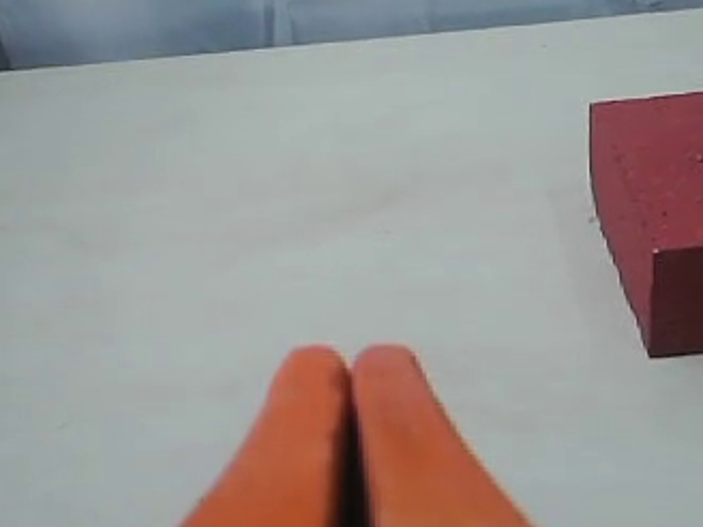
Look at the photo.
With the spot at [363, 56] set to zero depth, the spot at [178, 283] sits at -182 mm.
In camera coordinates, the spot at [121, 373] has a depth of 440 mm.
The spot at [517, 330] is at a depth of 433 mm.
